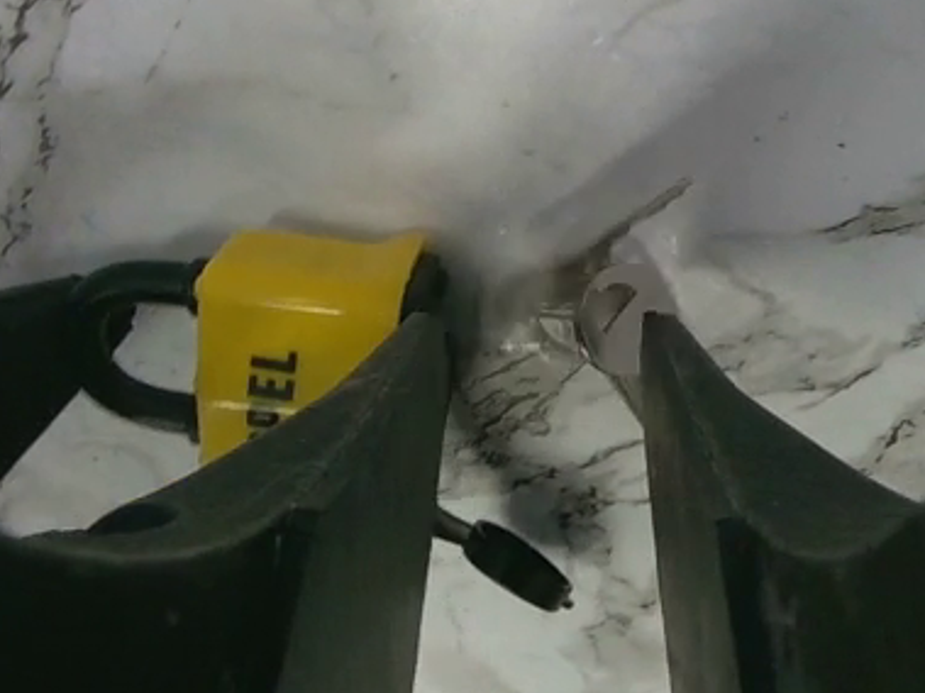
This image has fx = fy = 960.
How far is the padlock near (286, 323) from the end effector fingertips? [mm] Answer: 42
